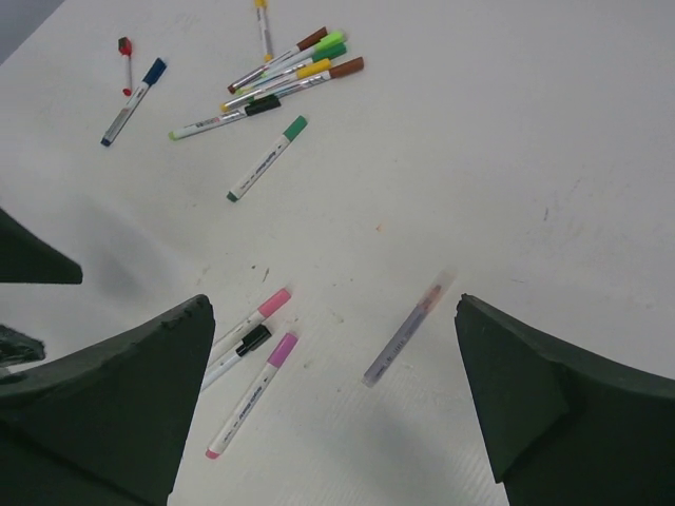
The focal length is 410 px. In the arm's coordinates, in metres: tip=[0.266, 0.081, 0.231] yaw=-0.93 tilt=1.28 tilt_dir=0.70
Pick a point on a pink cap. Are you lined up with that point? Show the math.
Pink cap: pixel (287, 343)
Going straight down, the gripper lands at: (392, 373)
Offset right in the picture ≈ -0.092 m
Offset up in the picture ≈ 0.029 m
Picture right, in the arm's axes = (cos(yaw), sin(yaw)) = (cos(-0.93), sin(-0.93)) = (0.598, -0.802)
Picture up, in the arm's axes = (-sin(yaw), cos(yaw)) = (0.802, 0.598)
Move = offset right × picture right + offset up × picture up = -0.092 × (0.598, -0.802) + 0.029 × (0.802, 0.598) = (-0.032, 0.091) m
New position = tip + move = (0.266, 0.081) + (-0.032, 0.091) = (0.234, 0.172) m
Distance to move = √((-0.032)² + 0.091²) = 0.096 m
Lined up (within 0.02 m)? 0.096 ≥ 0.02, so no
